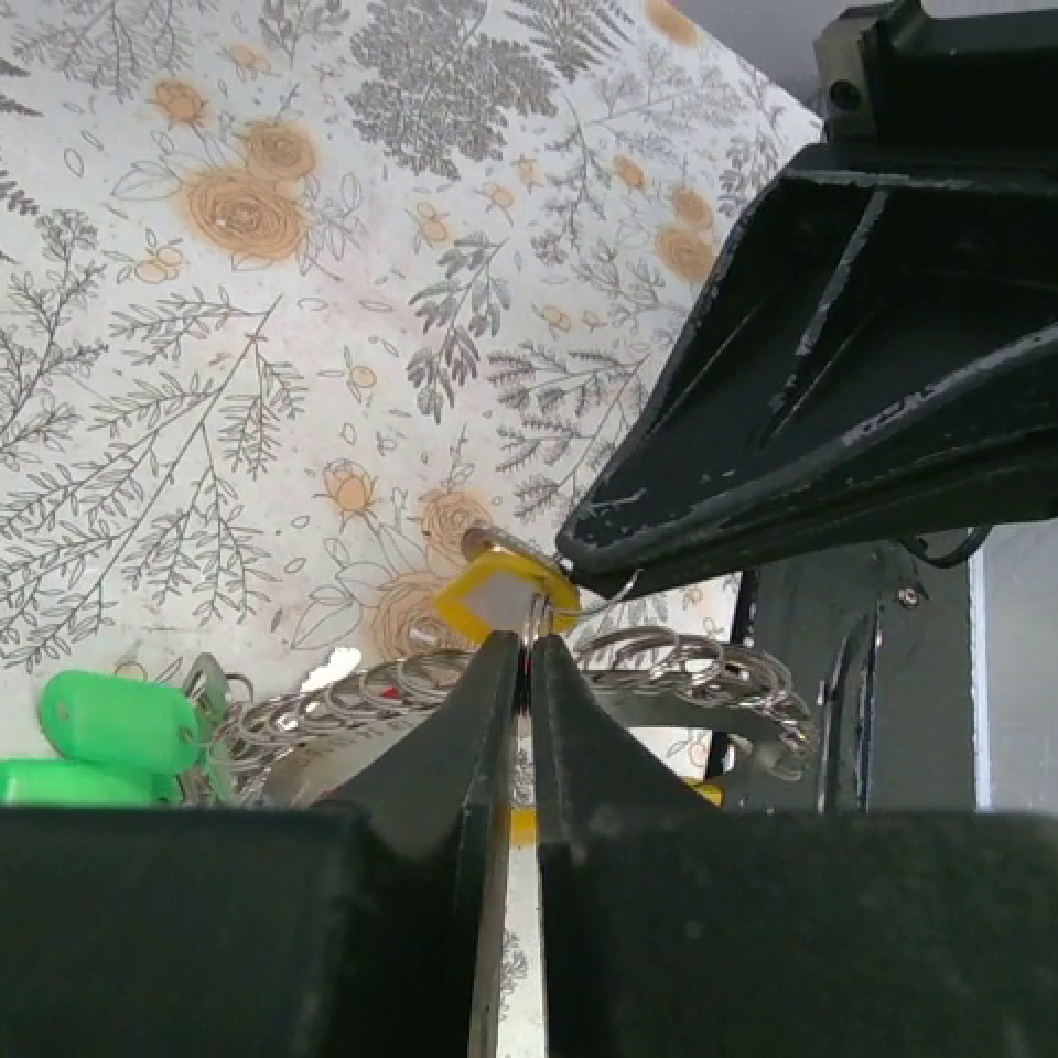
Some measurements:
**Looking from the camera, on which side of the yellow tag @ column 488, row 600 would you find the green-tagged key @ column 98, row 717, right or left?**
left

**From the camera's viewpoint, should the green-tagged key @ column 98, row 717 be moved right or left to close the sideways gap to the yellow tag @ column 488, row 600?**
right

